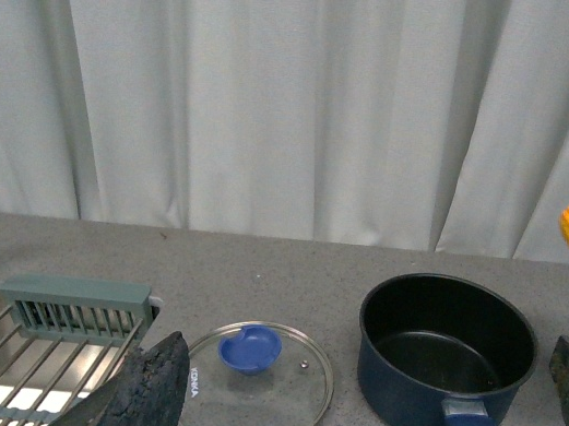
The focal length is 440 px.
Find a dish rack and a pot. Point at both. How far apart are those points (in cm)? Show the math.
Dish rack: at (62, 332), depth ≈ 59.1 cm
Pot: at (449, 352), depth ≈ 50.3 cm
Gap in the image plane ≈ 50.2 cm
Depth gap = 59.1 - 50.3 = 8.8 cm
Total distance = sqrt(gap in the image plane^2 + depth gap^2) = sqrt(50.2^2 + 8.8^2) = 51.0 cm
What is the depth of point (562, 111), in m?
0.58
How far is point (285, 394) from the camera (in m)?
0.45
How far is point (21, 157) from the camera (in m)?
0.67
